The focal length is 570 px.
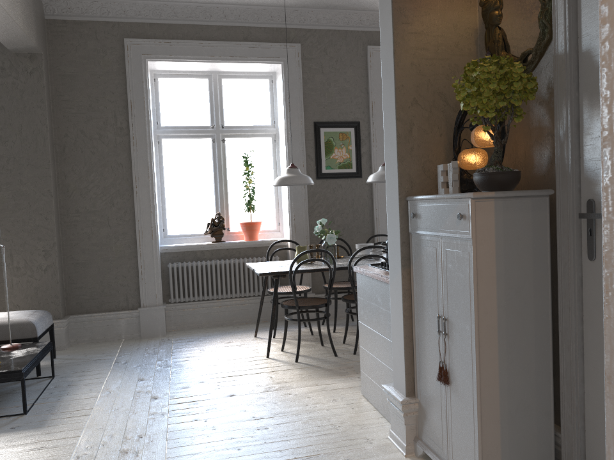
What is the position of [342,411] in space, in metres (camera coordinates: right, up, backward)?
(0.22, -1.11, -3.44)

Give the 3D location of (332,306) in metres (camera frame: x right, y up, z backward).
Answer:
(0.28, -0.84, -6.20)

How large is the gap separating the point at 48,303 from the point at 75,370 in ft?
3.26

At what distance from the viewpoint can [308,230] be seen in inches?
240

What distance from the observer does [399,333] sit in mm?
2852

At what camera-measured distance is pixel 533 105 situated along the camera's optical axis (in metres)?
2.42

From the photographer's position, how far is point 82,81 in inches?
220

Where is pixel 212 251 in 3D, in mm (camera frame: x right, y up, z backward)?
(-1012, -231, -6136)

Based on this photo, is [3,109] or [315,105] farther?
[315,105]

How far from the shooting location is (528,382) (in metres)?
2.22

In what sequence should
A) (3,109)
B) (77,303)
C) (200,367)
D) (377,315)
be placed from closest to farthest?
(377,315) → (200,367) → (3,109) → (77,303)

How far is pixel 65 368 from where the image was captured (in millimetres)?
4768

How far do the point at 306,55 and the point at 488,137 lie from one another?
3998 millimetres

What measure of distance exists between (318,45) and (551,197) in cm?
428

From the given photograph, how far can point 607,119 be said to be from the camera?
2.98 feet

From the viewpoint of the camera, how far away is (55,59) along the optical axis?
18.2 feet

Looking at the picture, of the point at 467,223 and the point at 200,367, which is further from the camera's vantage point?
the point at 200,367

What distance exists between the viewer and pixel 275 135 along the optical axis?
6419 mm

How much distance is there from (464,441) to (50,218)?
4442 millimetres

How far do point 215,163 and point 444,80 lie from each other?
388 centimetres

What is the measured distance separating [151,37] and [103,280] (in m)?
2.46

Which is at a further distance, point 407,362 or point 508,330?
point 407,362

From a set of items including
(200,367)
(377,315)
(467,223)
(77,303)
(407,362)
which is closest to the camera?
(467,223)
